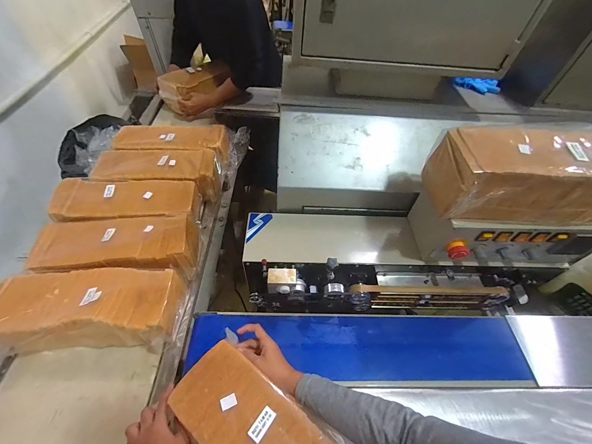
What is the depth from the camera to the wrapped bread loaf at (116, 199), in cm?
76.4
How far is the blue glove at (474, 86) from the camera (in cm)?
77.7
